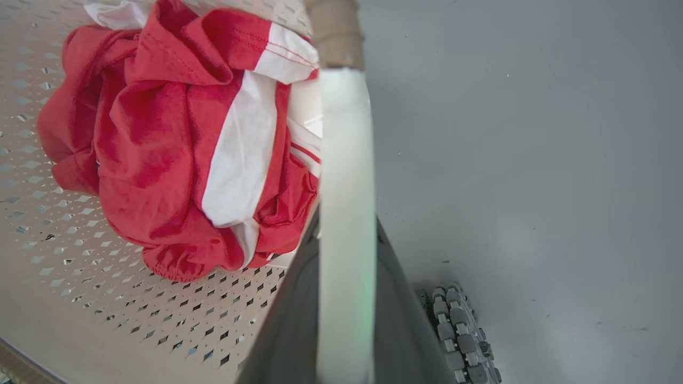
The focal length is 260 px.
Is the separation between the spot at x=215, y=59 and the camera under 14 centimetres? No.
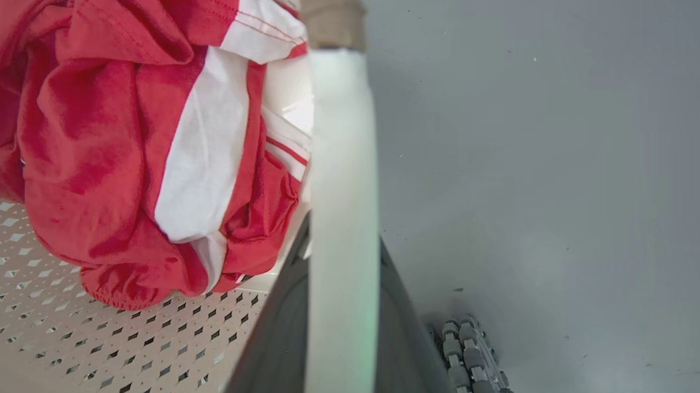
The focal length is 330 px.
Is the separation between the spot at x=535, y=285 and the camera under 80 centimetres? Yes.
